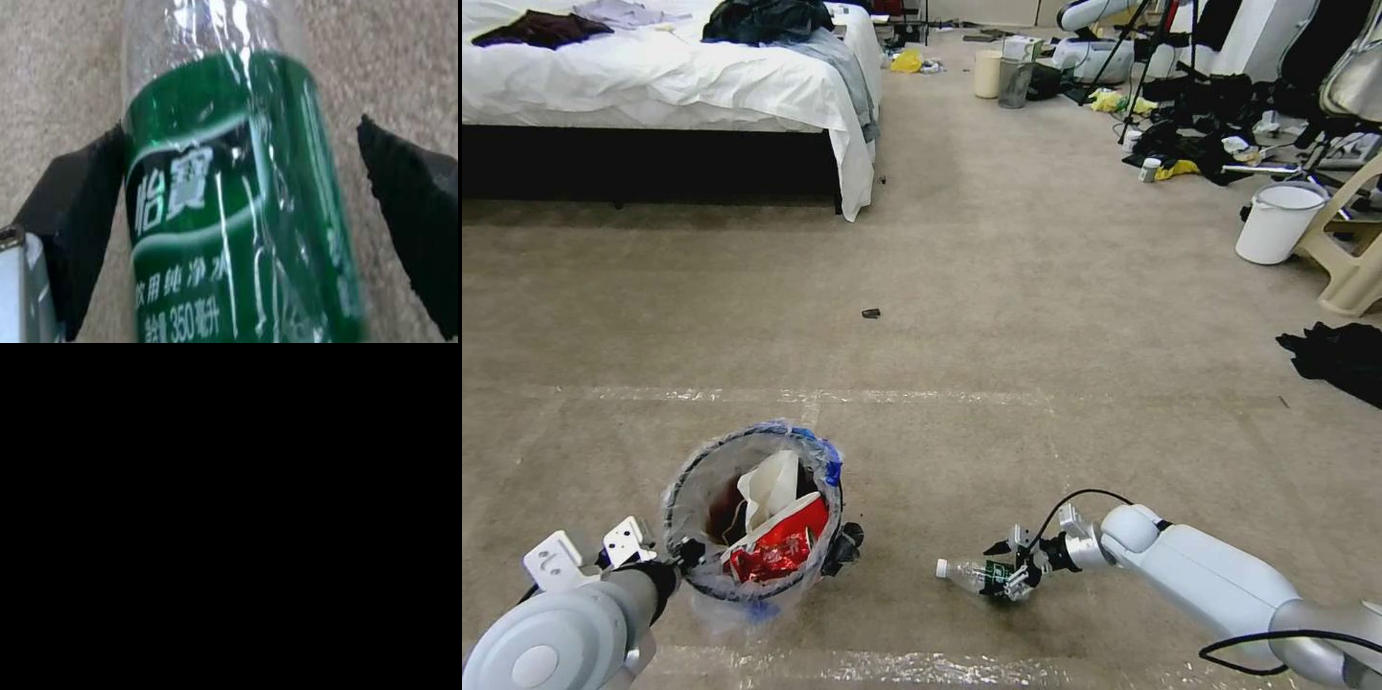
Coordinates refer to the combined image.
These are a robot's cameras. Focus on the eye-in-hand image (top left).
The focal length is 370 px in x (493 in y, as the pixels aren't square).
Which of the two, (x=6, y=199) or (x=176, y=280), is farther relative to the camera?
(x=6, y=199)

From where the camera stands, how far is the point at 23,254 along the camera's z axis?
0.234 feet

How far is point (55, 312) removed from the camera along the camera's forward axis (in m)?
0.08

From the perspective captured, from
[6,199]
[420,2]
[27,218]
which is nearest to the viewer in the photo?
[27,218]

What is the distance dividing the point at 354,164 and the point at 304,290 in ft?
0.20

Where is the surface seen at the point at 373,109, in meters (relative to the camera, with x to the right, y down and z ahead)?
(0.053, -0.017, 0.136)

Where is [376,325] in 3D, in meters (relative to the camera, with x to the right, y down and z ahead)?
(0.047, 0.037, 0.120)

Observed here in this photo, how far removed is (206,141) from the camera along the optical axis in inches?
3.56

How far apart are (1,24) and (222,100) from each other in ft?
0.57

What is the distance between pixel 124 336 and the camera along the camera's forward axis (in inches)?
5.50

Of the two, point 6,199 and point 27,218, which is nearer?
point 27,218

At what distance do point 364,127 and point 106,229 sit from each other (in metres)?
0.08

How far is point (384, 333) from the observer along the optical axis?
0.12 metres

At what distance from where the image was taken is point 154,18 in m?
0.11

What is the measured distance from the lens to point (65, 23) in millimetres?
186

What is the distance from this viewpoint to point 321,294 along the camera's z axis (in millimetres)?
87

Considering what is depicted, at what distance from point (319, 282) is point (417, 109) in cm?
7.4
